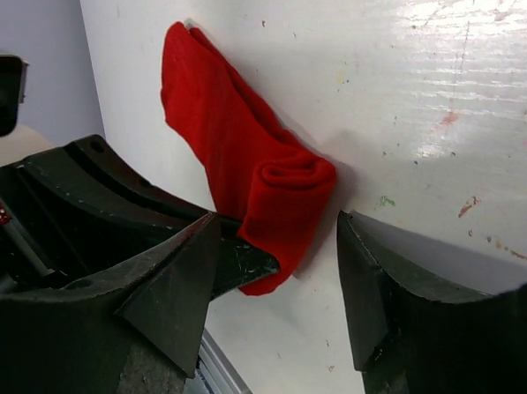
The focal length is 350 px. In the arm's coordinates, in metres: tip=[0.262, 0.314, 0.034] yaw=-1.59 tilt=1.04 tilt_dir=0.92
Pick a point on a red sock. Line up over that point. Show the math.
Red sock: at (271, 184)
Going straight down, the gripper lands at: (292, 218)
Gap right in the image: about -0.001 m
Gap up in the image: about 0.017 m
Image right, in the arm's axes = (cos(yaw), sin(yaw)) = (cos(-1.59), sin(-1.59)) = (-0.019, -1.000)
Image up, in the arm's axes = (-sin(yaw), cos(yaw)) = (1.000, -0.019)
Move = gap right * image right + gap up * image up = -0.001 * (-0.019, -1.000) + 0.017 * (1.000, -0.019) = (0.017, 0.001) m
Target = tip + move = (0.262, 0.314) + (0.017, 0.001) = (0.279, 0.315) m
Distance to move = sqrt(0.017^2 + 0.001^2) = 0.017 m
Already lined up (within 0.02 m)? 0.017 < 0.02, so yes
